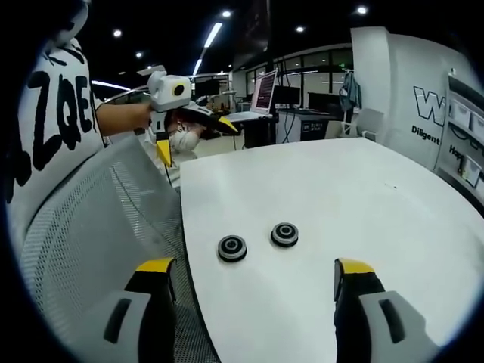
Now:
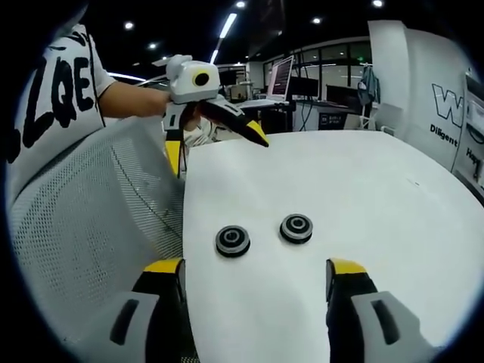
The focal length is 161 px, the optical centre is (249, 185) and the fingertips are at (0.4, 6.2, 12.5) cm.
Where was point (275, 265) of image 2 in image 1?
[269, 266]
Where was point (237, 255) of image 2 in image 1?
[237, 260]
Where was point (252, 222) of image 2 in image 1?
[246, 231]
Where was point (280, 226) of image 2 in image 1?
[270, 233]
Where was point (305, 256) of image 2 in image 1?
[294, 258]
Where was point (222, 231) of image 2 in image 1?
[223, 240]
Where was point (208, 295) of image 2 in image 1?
[216, 295]
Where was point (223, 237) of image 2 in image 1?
[224, 245]
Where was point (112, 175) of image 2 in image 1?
[114, 191]
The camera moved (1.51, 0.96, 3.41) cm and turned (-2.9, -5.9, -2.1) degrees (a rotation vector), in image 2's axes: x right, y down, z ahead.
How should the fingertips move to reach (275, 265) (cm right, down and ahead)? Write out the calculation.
Same point in image 1: (269, 266)
Lens distortion: small
Corrected for the turn = (269, 266) rotated by (2.9, 5.9, 2.1) degrees = (283, 258)
Parallax in x = 283 - 275 = 8 px, too small to triangulate
Depth by eye ~ 17.4 cm
Right of the camera ~ 3.1 cm
Down from the camera ~ 9.6 cm
From the fingertips = (right, down, depth) - fingertips = (3.1, 9.6, 17.4) - (0.4, 6.2, 12.5) = (2.7, 3.4, 4.9) cm
If I closed now, would that point be between the fingertips? no
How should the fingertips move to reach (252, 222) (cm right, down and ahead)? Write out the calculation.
Same point in image 1: (246, 231)
Lens distortion: small
Corrected for the turn = (246, 231) rotated by (2.9, 5.9, 2.1) degrees = (261, 223)
Parallax in x = 261 - 252 = 9 px, too small to triangulate
Depth by eye ~ 23.6 cm
Right of the camera ~ 0.5 cm
Down from the camera ~ 5.6 cm
From the fingertips = (right, down, depth) - fingertips = (0.5, 5.6, 23.6) - (0.4, 6.2, 12.5) = (0.1, -0.6, 11.1) cm
If I closed now, would that point be between the fingertips? no
